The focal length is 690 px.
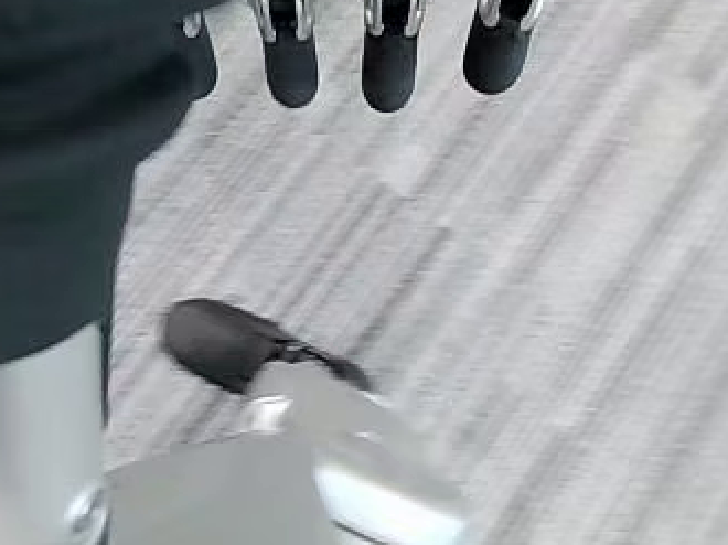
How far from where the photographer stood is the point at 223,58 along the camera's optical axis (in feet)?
1.99

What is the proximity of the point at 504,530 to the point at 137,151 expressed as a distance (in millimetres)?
612

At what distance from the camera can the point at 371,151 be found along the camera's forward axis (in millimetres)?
623

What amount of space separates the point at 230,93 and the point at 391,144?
15.0 cm

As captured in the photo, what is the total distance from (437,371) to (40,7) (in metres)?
0.58

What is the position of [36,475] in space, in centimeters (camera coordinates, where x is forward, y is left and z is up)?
(7.4, 3.6, -2.2)

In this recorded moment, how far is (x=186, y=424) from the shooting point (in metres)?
0.56

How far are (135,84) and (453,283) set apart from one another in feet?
1.89

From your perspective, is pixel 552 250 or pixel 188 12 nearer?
pixel 188 12

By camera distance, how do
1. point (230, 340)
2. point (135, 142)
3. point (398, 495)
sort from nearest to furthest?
point (135, 142), point (398, 495), point (230, 340)

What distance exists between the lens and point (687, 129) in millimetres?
677

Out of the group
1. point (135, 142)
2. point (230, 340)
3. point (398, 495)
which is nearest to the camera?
point (135, 142)

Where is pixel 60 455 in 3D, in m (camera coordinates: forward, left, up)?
(0.074, 0.033, -0.020)

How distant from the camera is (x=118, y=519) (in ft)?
0.52

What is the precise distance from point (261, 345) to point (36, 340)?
51.5 centimetres

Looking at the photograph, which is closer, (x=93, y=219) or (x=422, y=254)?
(x=93, y=219)

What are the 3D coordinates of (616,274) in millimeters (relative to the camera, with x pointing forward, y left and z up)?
(655, -229, -1)

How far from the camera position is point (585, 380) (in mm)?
640

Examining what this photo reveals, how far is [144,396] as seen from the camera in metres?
0.56

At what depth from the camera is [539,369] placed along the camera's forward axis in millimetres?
634

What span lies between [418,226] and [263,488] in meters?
0.46

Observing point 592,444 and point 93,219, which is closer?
point 93,219

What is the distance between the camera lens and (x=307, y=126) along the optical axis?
613 mm
